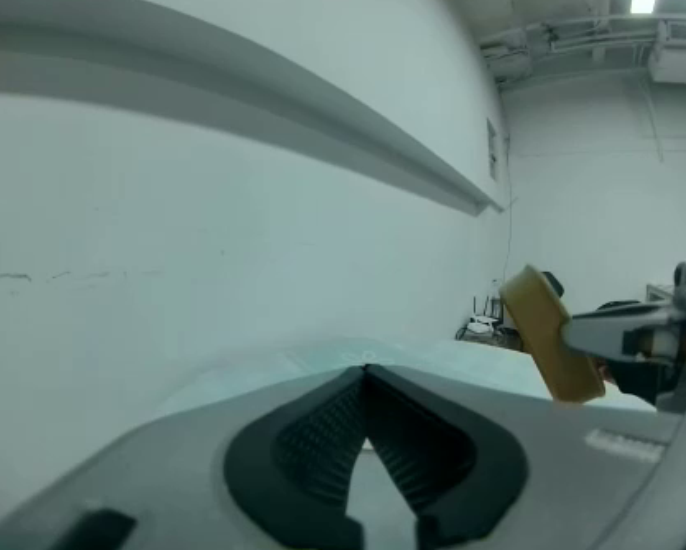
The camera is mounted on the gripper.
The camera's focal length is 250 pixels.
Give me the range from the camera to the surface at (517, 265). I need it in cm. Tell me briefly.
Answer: The distance between the lens and the surface at (517, 265) is 230.1 cm.
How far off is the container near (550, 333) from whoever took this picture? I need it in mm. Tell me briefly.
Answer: Along the camera's viewing axis, the container near (550, 333) is 208 mm out.
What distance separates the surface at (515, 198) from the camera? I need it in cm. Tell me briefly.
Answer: The range from the camera to the surface at (515, 198) is 224.1 cm.
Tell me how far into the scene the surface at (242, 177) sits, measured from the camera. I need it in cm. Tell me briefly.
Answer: The z-distance from the camera to the surface at (242, 177) is 58.1 cm.
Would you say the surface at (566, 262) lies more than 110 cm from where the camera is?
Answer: Yes.
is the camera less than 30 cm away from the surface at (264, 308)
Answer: No.
